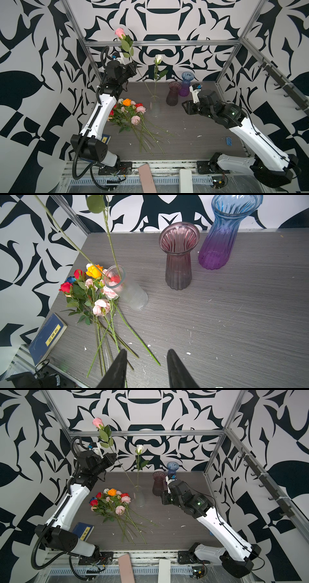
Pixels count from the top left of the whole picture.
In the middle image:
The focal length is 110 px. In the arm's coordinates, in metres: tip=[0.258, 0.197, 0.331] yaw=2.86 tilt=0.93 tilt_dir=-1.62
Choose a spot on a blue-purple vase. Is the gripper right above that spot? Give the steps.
Blue-purple vase: pixel (220, 237)
Going straight down, the gripper lands at: (174, 347)
Offset right in the picture ≈ 0.175 m
Offset up in the picture ≈ 0.277 m
Picture right, in the arm's axes = (cos(yaw), sin(yaw)) = (cos(2.86), sin(2.86)) = (-0.961, 0.278)
Picture up, in the arm's axes = (-sin(yaw), cos(yaw)) = (-0.278, -0.961)
Move = offset right × picture right + offset up × picture up = 0.175 × (-0.961, 0.278) + 0.277 × (-0.278, -0.961) = (-0.245, -0.218) m
Target = tip + move = (0.258, 0.197) + (-0.245, -0.218) = (0.013, -0.021) m
Length of the move = √((-0.245)² + (-0.218)²) = 0.328 m
Lined up (within 0.02 m)? 0.328 ≥ 0.02, so no
